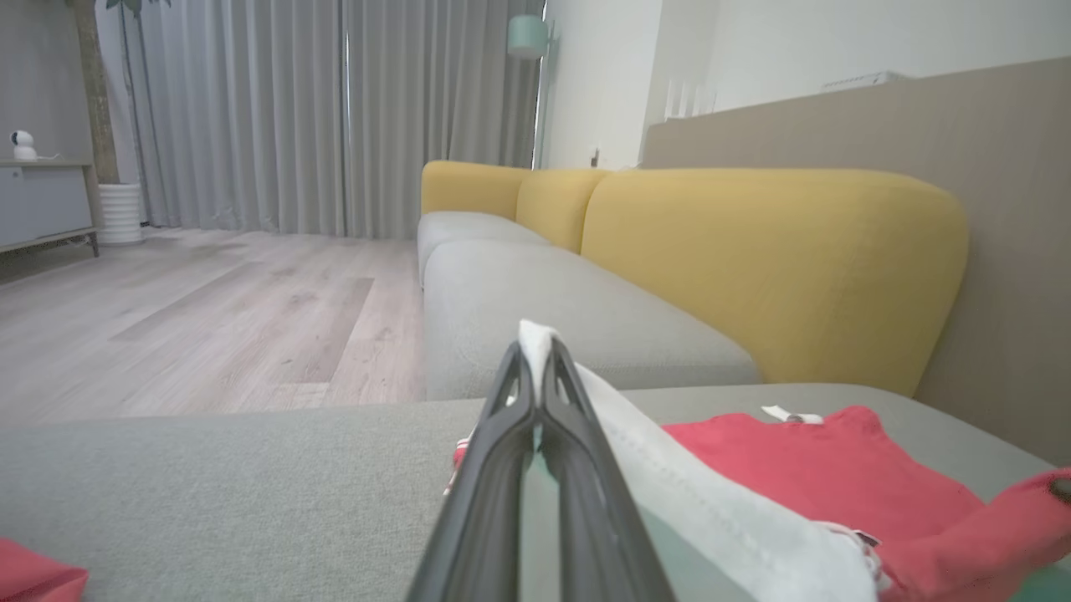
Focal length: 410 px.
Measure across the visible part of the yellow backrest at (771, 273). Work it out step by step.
Physical size ≈ 41.2 cm
Edge pixels: (762, 371), (781, 170)
Size in the image = √((781 - 762)² + (371 - 170)²) = 202 px
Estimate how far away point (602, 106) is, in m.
2.226
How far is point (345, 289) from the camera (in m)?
1.965
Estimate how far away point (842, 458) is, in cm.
35.4
